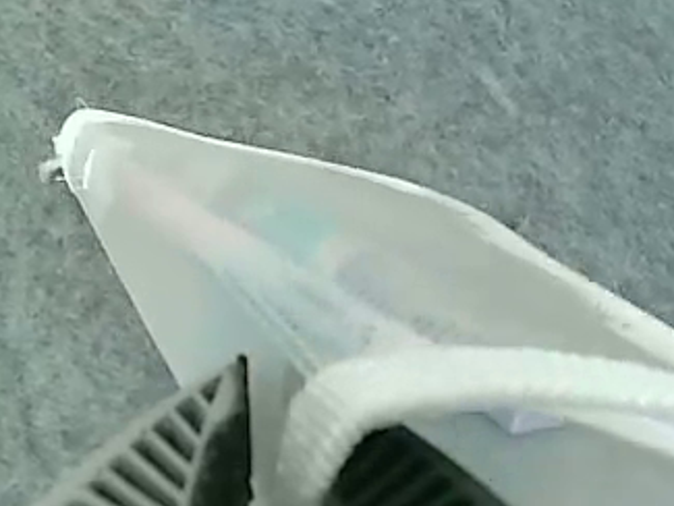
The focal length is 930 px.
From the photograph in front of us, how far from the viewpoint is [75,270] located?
0.877 ft

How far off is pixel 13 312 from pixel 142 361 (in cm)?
3.7

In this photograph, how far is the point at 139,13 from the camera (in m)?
0.310

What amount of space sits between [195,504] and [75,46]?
22.5cm

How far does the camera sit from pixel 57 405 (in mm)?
252

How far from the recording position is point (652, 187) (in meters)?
0.366

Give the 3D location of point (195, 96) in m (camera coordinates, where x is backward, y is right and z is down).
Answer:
(-0.304, -0.045, -0.050)

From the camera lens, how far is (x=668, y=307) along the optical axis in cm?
34.6

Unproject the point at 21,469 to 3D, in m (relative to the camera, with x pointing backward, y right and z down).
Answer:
(-0.243, -0.082, 0.056)

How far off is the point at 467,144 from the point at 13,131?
155 millimetres

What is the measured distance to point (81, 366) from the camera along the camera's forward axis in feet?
0.847

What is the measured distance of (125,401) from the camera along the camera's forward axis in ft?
0.849

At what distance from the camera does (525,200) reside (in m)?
0.339

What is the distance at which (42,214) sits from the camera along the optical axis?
0.270 m

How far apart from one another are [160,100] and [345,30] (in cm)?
7.7

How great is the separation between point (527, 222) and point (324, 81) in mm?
88

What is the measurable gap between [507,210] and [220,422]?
0.234 m

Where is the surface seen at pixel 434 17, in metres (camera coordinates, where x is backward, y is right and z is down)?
(-0.357, 0.037, -0.089)
